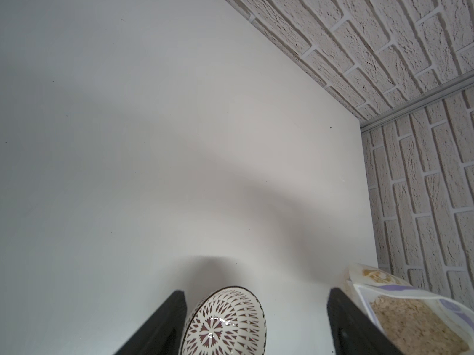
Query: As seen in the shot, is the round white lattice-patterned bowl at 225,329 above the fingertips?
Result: no
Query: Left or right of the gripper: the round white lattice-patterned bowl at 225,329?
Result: left
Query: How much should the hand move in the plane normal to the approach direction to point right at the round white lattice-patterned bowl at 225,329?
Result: 1.8 inches to the left; 7.8 inches down
